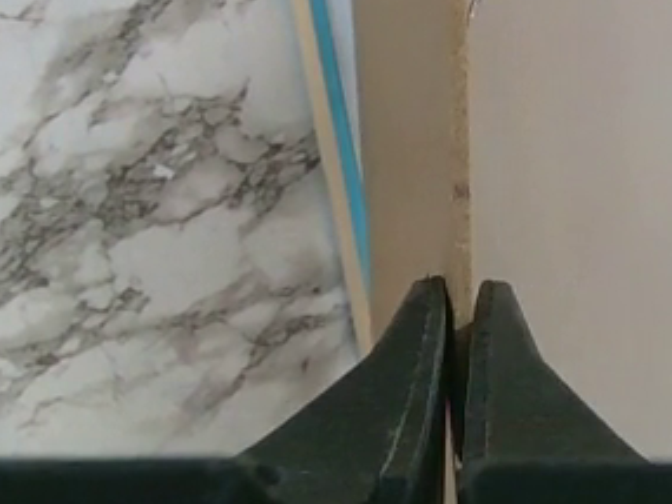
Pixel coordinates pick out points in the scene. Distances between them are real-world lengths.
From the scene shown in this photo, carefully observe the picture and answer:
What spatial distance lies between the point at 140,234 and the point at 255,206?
2.09 inches

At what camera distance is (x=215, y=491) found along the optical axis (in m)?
0.037

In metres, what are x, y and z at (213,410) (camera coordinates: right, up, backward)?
(-0.054, -0.072, -0.447)

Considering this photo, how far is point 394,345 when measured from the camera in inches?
4.54

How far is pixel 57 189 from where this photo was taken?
16.65 inches

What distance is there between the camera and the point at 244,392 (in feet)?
1.482

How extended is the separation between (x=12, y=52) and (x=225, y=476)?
0.409 m

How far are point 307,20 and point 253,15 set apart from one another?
0.028m

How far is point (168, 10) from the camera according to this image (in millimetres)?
435

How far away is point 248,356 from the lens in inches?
17.77

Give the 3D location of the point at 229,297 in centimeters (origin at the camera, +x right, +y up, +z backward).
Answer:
(-4.7, -2.1, -44.8)

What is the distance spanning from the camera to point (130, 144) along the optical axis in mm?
432

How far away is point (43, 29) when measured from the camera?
419 mm

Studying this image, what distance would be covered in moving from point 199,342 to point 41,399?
6.8 cm

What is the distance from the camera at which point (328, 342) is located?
0.464 m

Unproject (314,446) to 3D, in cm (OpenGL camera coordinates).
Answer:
(-0.2, -1.7, -8.6)
